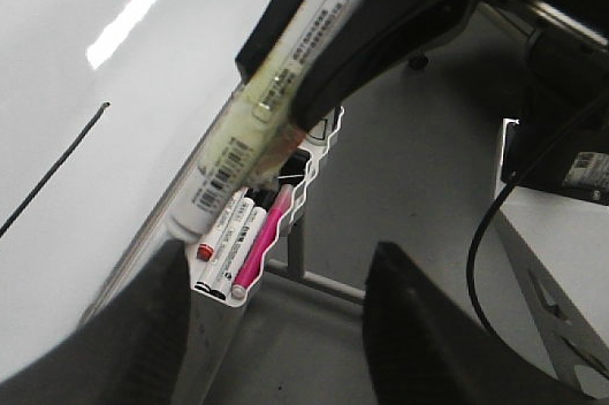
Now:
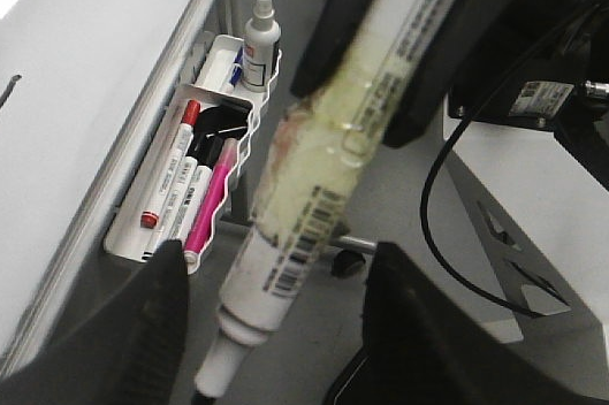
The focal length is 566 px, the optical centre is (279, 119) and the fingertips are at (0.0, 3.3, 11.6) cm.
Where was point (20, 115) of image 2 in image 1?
[106, 135]
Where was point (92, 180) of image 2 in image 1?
[158, 200]
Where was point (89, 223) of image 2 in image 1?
[149, 240]
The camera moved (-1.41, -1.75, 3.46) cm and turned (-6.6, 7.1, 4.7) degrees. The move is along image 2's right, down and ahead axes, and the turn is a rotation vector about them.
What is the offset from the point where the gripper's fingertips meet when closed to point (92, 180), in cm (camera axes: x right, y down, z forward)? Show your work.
Match in image 1: (158, 200)
Lens distortion: small
Corrected for the turn = (158, 200) rotated by (6.6, -7.1, -4.7) degrees = (89, 149)
Disparity in y = 149 − 180 = -31 px
Pixels from centre = 149 − 119 = 30 px
Depth = (focal length × move down − pixels from centre × move ahead) ÷ disparity = (566 × (-1.75) − 30 × 3.46) ÷ (-31) = (-990.5 − 103.8) ÷ (-31) = -1094.3 ÷ (-31) = 35.3 cm
Right of the camera ≈ -11.5 cm
Down from the camera ≈ 3.7 cm
Offset = (right, down, depth) − fingertips = (-11.5, 3.7, 35.3) − (0.0, 3.3, 11.6) = (-11.5, 0.4, 23.7) cm
Between the fingers? no
